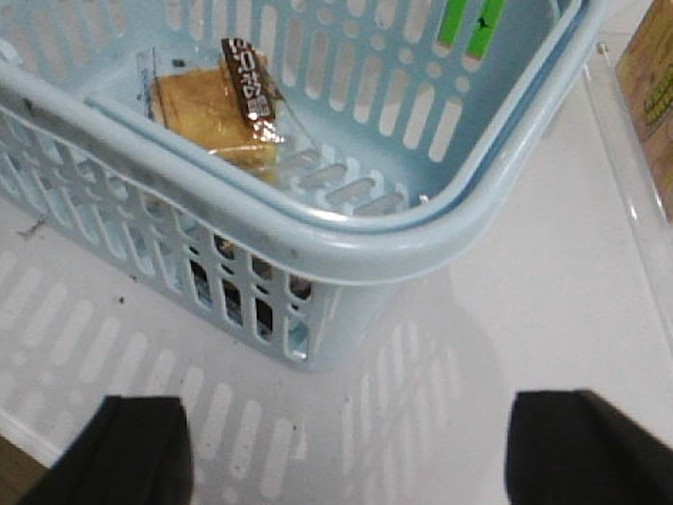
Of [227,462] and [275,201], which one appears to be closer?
[275,201]

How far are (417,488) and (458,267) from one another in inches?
5.63

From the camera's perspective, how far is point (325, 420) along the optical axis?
0.39 meters

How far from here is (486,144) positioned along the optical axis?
254mm

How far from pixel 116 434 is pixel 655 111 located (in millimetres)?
491

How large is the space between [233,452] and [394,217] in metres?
0.20

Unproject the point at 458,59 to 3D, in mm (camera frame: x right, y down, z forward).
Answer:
(68, -108, 394)

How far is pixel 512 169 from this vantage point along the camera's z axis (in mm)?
253

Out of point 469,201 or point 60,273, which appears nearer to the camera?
point 469,201

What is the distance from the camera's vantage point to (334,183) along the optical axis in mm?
465

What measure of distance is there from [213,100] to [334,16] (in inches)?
3.47

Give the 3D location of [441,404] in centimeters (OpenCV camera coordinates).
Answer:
(5.9, 8.6, 39.7)

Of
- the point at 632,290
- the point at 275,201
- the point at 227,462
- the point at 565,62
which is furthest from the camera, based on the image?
the point at 632,290

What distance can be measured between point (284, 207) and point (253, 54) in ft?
0.74

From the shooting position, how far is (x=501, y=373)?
0.41 metres

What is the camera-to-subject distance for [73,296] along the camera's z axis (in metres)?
0.41

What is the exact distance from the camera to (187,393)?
38.3cm

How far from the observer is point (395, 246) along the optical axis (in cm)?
22.5

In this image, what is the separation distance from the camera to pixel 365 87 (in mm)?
474

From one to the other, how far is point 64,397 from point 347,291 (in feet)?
0.60

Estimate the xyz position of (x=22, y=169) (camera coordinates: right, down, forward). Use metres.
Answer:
(-0.166, -0.044, 0.374)

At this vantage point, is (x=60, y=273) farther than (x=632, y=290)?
No

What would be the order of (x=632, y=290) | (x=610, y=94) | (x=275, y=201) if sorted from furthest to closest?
(x=610, y=94), (x=632, y=290), (x=275, y=201)
